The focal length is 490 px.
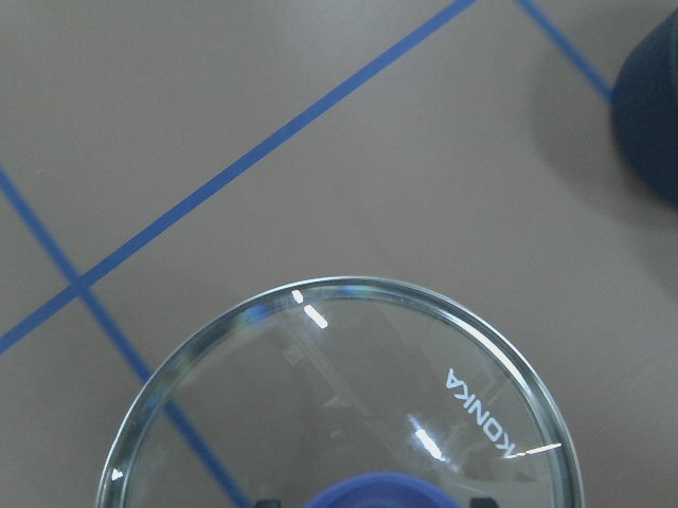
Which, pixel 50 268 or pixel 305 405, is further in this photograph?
pixel 50 268

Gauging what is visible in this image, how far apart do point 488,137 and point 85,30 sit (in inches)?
12.51

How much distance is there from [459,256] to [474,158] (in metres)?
0.074

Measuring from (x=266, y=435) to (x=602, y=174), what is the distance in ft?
0.980

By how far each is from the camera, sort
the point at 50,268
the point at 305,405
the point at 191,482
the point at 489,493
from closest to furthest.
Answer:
the point at 489,493
the point at 305,405
the point at 191,482
the point at 50,268

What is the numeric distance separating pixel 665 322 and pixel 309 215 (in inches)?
10.48

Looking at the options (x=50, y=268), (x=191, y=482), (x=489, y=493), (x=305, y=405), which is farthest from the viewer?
(x=50, y=268)

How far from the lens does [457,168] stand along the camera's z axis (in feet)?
1.191

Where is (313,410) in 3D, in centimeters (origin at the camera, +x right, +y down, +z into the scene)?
(-1.5, 9.2, 29.3)

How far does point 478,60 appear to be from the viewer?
37.1 centimetres

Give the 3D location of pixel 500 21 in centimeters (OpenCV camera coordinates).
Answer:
(12.3, -17.9, 37.4)

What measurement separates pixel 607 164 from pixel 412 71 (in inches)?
6.28

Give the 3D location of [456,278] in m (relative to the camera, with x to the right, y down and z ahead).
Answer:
(0.084, 0.016, 0.355)

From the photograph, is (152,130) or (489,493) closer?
(489,493)

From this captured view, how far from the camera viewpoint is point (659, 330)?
13.75 inches

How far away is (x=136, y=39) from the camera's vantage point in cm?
37.5

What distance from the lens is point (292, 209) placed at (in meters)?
0.361

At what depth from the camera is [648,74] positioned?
32.6 cm

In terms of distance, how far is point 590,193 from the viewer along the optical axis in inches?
14.15

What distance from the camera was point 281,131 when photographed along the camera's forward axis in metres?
0.367

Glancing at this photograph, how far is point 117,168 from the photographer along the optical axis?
1.196 ft

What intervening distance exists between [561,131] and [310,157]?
0.614 ft
